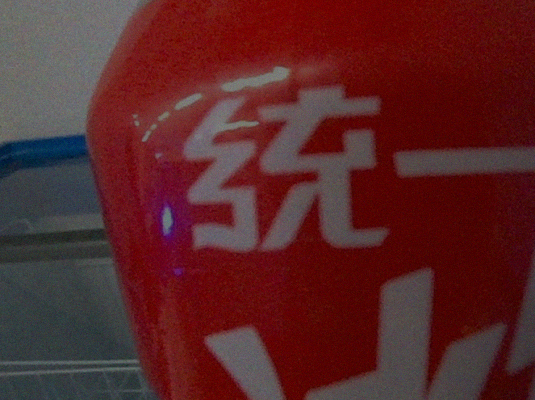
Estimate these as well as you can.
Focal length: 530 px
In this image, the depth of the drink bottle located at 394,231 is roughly 2.2 in.
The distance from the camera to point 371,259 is 2.2 in.
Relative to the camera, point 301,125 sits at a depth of 2.2 in.
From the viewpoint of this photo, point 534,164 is 2.2 in away.
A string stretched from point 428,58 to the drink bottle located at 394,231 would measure 0.8 in.
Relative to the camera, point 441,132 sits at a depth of 2.2 in.
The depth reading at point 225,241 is 2.4 in.
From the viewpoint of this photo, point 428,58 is 2.2 in away.
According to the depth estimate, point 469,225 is 2.2 in from the camera.
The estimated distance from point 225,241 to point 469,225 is 1.1 in.
